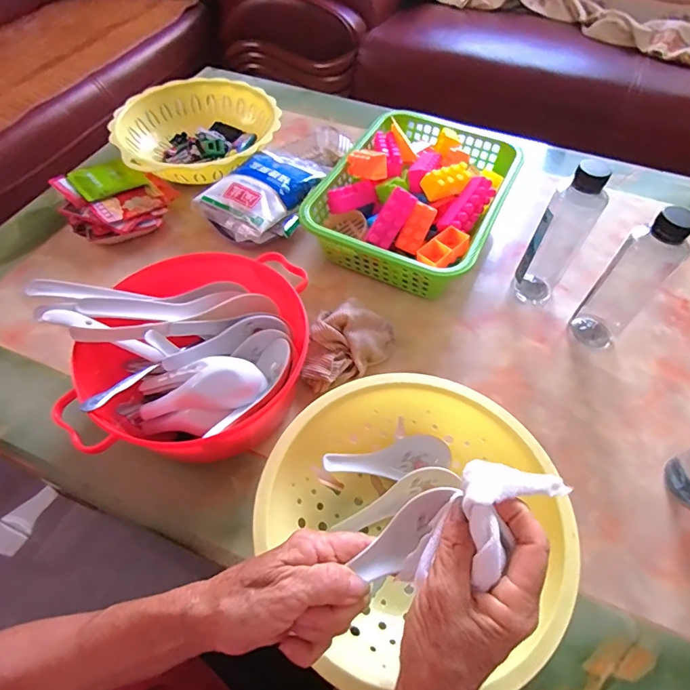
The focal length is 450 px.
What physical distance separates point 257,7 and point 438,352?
1.245 meters

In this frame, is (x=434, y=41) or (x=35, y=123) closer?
(x=35, y=123)

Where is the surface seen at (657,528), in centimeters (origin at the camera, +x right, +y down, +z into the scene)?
(29.2, 17.1, 42.1)

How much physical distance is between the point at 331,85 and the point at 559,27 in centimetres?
62.6

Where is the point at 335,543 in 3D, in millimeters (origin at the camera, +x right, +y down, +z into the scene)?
(-6, 129, 293)

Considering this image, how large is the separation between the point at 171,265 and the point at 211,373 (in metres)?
0.149

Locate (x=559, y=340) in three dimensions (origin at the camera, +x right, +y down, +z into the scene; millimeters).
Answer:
(257, -5, 540)

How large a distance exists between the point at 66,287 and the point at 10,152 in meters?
0.765

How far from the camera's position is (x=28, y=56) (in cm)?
107.1

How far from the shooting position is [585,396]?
0.496 metres

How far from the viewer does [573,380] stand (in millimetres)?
509

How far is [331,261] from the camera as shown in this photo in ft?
1.949

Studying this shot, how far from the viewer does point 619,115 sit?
3.578 ft

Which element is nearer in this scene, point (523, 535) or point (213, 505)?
point (523, 535)

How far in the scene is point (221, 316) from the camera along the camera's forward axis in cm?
46.6

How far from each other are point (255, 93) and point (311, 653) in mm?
772

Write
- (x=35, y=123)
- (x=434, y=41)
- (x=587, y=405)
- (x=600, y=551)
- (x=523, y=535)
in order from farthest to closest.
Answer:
(x=434, y=41) → (x=35, y=123) → (x=587, y=405) → (x=600, y=551) → (x=523, y=535)

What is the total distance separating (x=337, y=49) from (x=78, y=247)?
1.076m

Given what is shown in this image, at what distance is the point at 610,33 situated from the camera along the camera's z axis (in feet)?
3.667

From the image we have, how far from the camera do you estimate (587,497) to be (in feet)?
1.440

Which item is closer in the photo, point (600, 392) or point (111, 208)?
point (600, 392)

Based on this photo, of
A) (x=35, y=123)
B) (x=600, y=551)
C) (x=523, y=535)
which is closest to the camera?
(x=523, y=535)

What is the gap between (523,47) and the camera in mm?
1160
